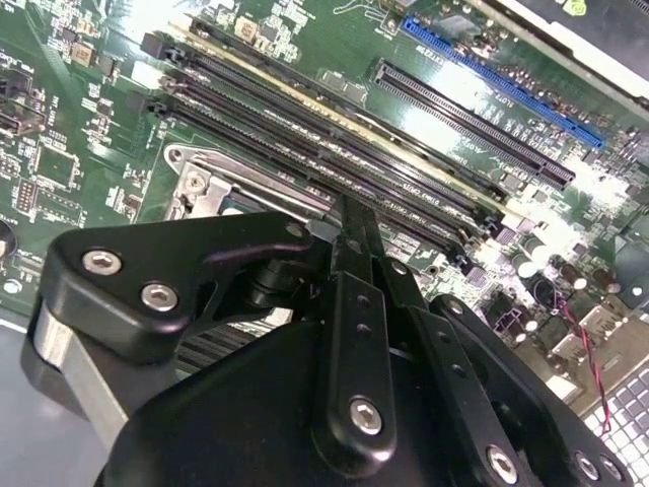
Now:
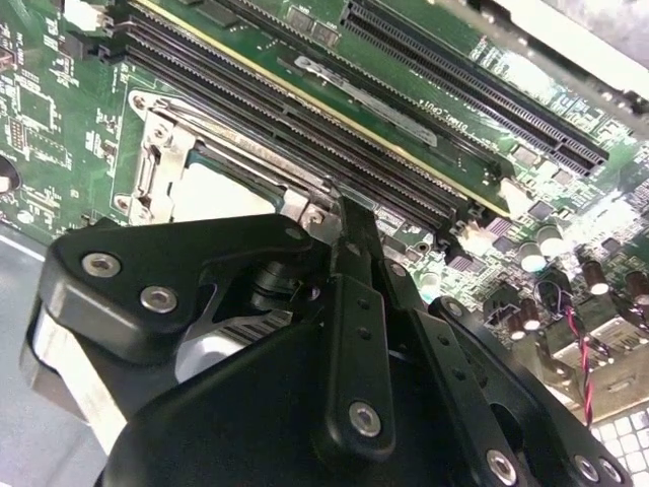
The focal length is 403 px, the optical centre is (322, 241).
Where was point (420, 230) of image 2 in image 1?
[431, 254]
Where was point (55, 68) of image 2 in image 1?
[88, 128]
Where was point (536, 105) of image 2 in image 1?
[519, 141]
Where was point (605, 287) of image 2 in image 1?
[584, 282]
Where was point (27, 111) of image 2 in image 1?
[45, 170]
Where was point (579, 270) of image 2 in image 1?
[557, 274]
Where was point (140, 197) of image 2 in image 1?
hidden
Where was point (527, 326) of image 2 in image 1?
[528, 327]
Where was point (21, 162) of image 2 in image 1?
[23, 225]
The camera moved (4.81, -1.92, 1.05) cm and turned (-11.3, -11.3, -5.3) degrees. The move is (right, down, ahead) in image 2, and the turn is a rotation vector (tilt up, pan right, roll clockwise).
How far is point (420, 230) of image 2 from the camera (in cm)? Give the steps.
Match in image 1: (431, 254)
Lens distortion: small
Corrected for the turn = (431, 254) rotated by (11.3, 11.3, 5.3) degrees = (526, 187)
Shift in x = 526 - 420 = 106 px
Pixels from centre = 526 - 322 = 204 px
Depth = (focal length * move right - pixels from centre * move ahead) / shift = (403 * 4.81 - 204 * 1.05) / 106 = (1938.43 - 214.2) / 106 = 1724.23 / 106 = 16.3 cm
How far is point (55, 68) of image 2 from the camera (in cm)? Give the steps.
Match in image 1: (88, 128)
Lens distortion: small
Corrected for the turn = (88, 128) rotated by (11.3, 11.3, 5.3) degrees = (185, 33)
Shift in x = 185 - 55 = 130 px
Pixels from centre = 185 - 322 = -137 px
Depth = (focal length * move right - pixels from centre * move ahead) / shift = (403 * 4.81 - (-137) * 1.05) / 130 = (1938.43 - (-143.85)) / 130 = 2082.28 / 130 = 16.0 cm
